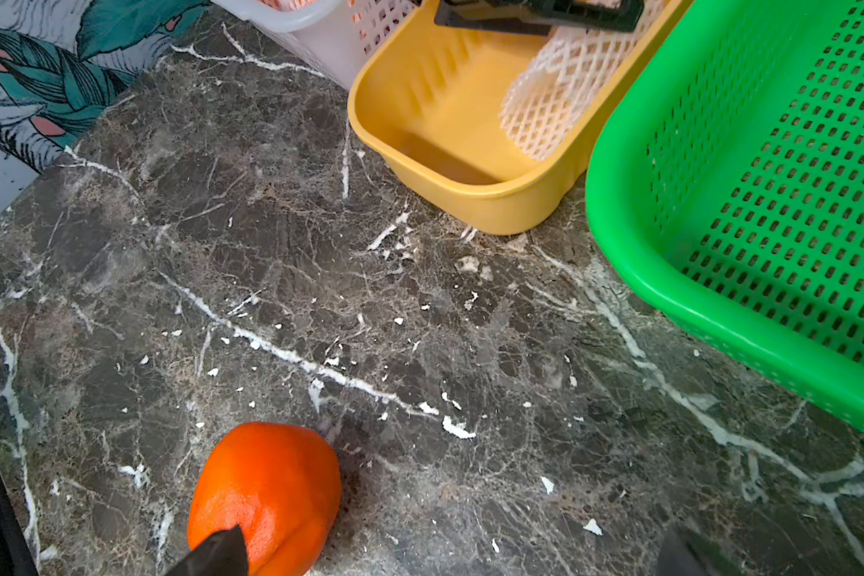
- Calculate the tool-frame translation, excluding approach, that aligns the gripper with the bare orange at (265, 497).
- 8.7 centimetres left and 8.8 centimetres down
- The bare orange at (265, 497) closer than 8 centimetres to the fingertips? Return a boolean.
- false
